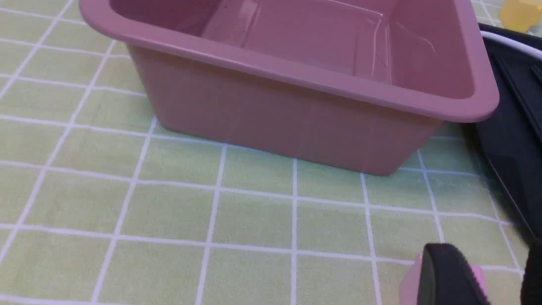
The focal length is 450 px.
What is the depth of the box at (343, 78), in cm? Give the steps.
Actual span ≈ 20.2 cm
Edges: (140, 78), (494, 78)
Apparent span = 494 - 140 = 354 px
Distance = focal length · actual span / apparent span = 450 · 20.2 / 354 = 25.7 cm
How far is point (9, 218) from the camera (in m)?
0.228
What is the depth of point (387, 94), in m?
0.226
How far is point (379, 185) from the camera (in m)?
0.303
